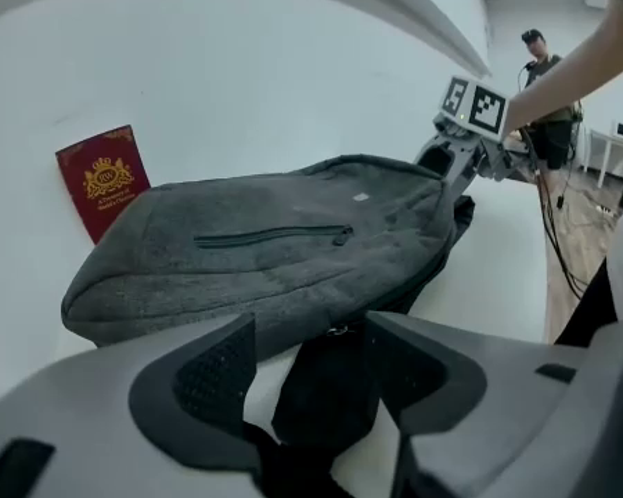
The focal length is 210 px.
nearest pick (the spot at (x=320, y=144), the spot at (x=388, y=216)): The spot at (x=388, y=216)
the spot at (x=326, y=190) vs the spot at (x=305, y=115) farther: The spot at (x=305, y=115)
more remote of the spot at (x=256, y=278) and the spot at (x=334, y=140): The spot at (x=334, y=140)
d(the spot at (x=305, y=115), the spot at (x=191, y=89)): 0.335 m
